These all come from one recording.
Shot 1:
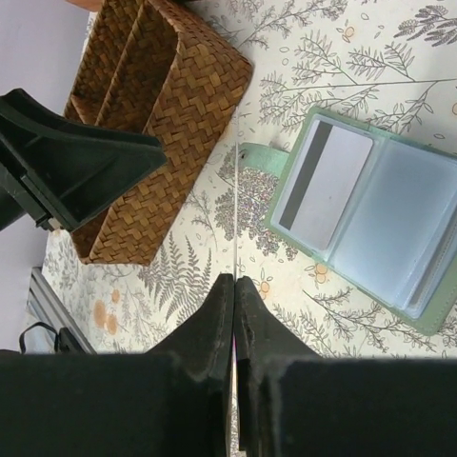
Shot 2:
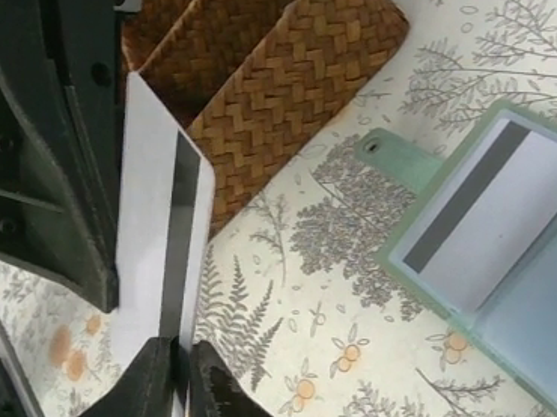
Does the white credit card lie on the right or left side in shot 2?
Right

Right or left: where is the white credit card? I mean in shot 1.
Right

